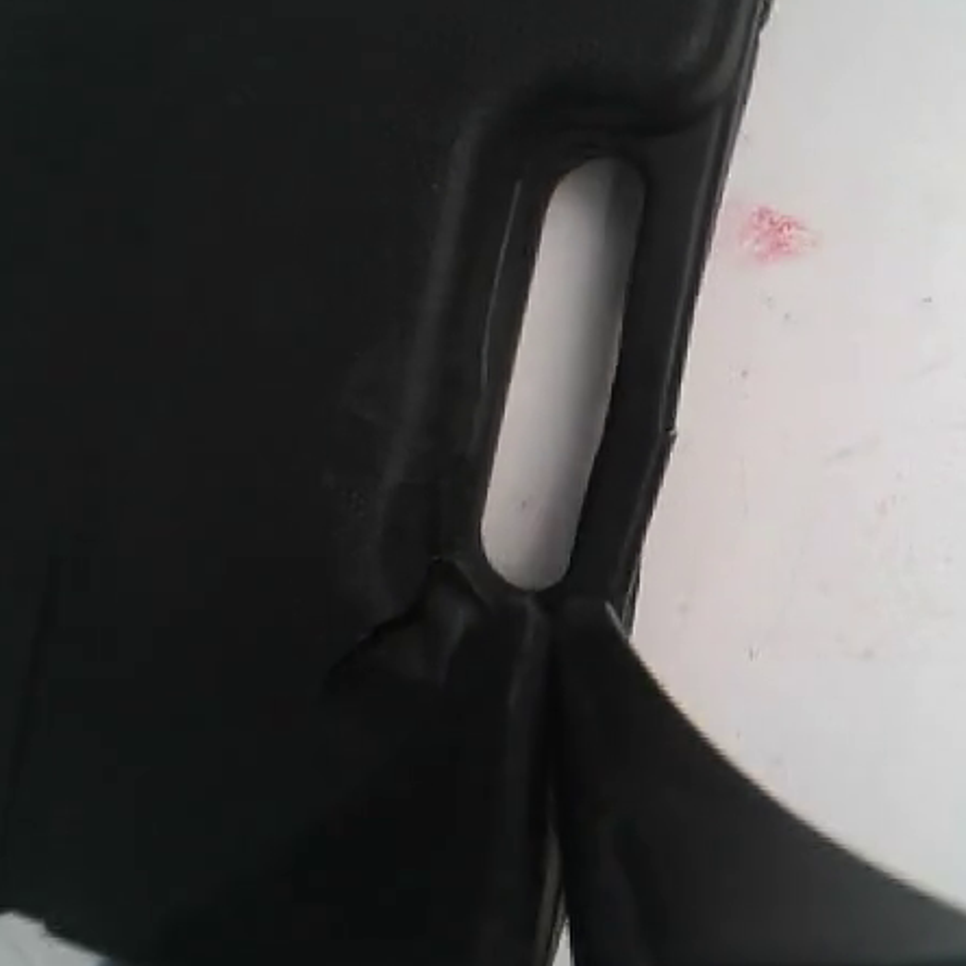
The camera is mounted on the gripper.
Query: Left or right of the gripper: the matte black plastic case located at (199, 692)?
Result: left
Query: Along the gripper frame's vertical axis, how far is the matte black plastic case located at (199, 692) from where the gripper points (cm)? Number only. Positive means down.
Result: 5.1
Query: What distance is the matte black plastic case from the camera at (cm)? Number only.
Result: 21.9
